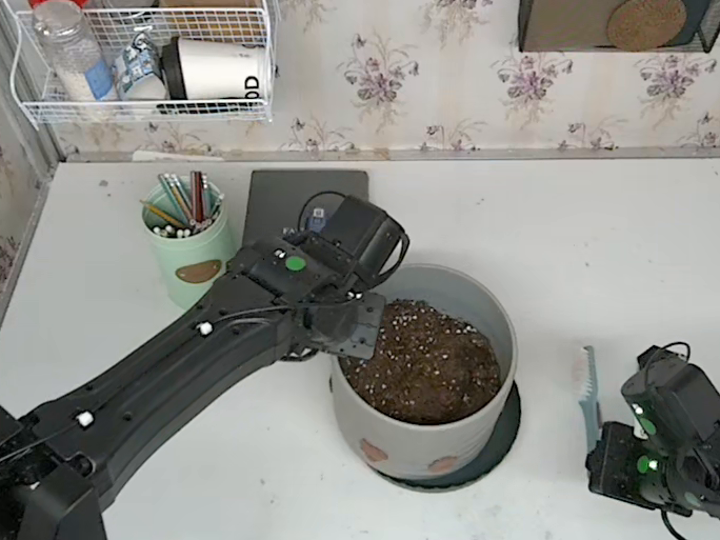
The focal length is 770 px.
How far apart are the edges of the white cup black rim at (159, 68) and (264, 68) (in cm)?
12.5
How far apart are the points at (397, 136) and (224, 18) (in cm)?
38.8
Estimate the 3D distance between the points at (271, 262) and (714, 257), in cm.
76.2
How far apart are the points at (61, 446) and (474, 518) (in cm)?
54.7
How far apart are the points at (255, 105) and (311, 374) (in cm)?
33.7
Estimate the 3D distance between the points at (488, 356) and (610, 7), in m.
0.465
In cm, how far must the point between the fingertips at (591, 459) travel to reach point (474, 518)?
15.9
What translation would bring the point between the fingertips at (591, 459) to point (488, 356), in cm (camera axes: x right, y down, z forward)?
-9.5, -9.2, 9.1
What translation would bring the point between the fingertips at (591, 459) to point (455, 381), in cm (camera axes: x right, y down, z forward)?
-13.7, -6.9, 5.9
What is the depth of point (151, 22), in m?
0.949
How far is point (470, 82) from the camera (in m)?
1.177
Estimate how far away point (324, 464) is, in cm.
91.8
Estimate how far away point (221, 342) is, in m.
0.523
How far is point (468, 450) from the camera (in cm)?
82.1
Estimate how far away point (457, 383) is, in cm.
86.1
